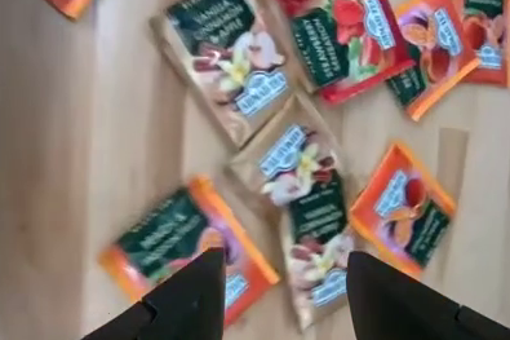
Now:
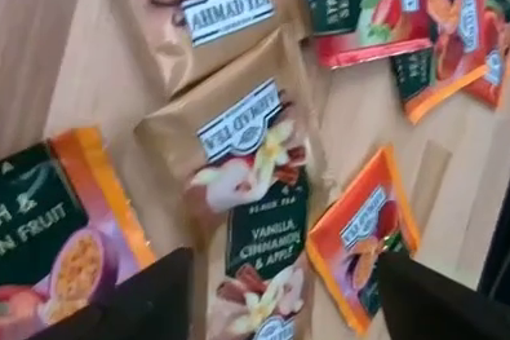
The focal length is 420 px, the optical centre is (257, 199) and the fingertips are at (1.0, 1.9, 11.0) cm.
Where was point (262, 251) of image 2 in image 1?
[315, 226]
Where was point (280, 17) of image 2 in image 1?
[293, 86]
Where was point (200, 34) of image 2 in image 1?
[248, 111]
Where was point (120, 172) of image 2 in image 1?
[222, 194]
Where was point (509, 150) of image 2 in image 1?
out of view
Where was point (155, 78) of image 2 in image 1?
[229, 141]
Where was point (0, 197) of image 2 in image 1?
[169, 216]
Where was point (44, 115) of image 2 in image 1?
[180, 173]
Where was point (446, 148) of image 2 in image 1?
[461, 128]
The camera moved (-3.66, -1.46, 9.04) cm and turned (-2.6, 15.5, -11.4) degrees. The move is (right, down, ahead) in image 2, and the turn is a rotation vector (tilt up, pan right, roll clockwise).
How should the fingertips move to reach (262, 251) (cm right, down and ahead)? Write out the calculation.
Same point in image 1: (315, 226)
Lens distortion: small
Without the rotation = (315, 226) rotated by (2.6, -15.5, 11.4) degrees = (197, 207)
Parallax in x = 197 - 262 = -65 px
Pixels from centre = 197 - 257 = -60 px
Depth = (focal length * move right - pixels from centre * move ahead) / parallax = (420 * (-3.66) - (-60) * 9.04) / (-65) = (-1537.2 - (-542.4)) / (-65) = -994.8 / (-65) = 15.3 cm
Right of the camera = (x - centre x) * depth / focal length = (262 - 257) * 15.3 / 420 = 0.2 cm
Down from the camera = (y - centre y) * depth / focal length = (251 - 199) * 15.3 / 420 = 1.9 cm
Offset = (right, down, depth) - fingertips = (0.2, 1.9, 15.3) - (1.0, 1.9, 11.0) = (-0.8, 0.0, 4.3) cm
Is that point where the fingertips would close? no
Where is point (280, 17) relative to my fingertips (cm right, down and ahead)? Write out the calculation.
Same point in image 1: (293, 86)
Lens distortion: small
Without the rotation = (293, 86) rotated by (2.6, -15.5, 11.4) degrees = (203, 63)
Parallax in x = 203 - 280 = -77 px
Pixels from centre = 203 - 257 = -54 px
Depth = (focal length * move right - pixels from centre * move ahead) / parallax = (420 * (-3.66) - (-54) * 9.04) / (-77) = (-1537.2 - (-488.16)) / (-77) = -1049.04 / (-77) = 13.6 cm
Right of the camera = (x - centre x) * depth / focal length = (280 - 257) * 13.6 / 420 = 0.7 cm
Down from the camera = (y - centre y) * depth / focal length = (17 - 199) * 13.6 / 420 = -5.9 cm
Offset = (right, down, depth) - fingertips = (0.7, -5.9, 13.6) - (1.0, 1.9, 11.0) = (-0.3, -7.8, 2.6) cm
Is that point where the fingertips would close? no
